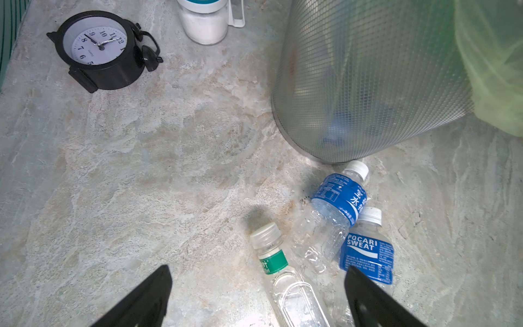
> From the camera's viewpoint, would 'go right of the green label located at <273, 263>' be a good hint for finding the black alarm clock located at <95, 40>?
A) yes B) no
B)
> If a crop box centered on the black alarm clock located at <95, 40> were slid until it was centered on the green label located at <273, 263>, would it slide left or right?
A) left B) right
B)
